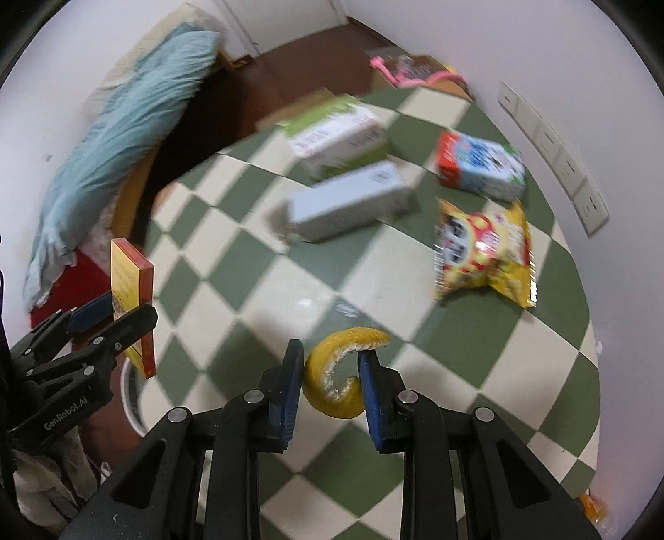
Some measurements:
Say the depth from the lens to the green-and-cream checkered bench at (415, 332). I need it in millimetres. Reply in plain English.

Along the camera's viewing axis, the green-and-cream checkered bench at (415, 332) is 191 millimetres out.

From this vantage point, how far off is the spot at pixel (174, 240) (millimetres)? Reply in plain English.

The spot at pixel (174, 240) sits 319 millimetres from the camera.

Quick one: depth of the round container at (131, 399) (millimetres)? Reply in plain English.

From where the picture was taken, the round container at (131, 399) is about 496 millimetres away.

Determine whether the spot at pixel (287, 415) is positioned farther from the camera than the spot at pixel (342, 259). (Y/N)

N

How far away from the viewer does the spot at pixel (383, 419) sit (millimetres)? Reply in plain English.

The z-distance from the camera to the spot at pixel (383, 419) is 69 millimetres.

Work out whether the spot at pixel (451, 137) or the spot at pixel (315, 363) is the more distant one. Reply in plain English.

Between the spot at pixel (451, 137) and the spot at pixel (315, 363), the more distant from the lens is the spot at pixel (451, 137).

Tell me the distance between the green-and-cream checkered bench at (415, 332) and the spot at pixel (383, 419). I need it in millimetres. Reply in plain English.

As the crow flies, the green-and-cream checkered bench at (415, 332) to the spot at pixel (383, 419) is 132 millimetres.

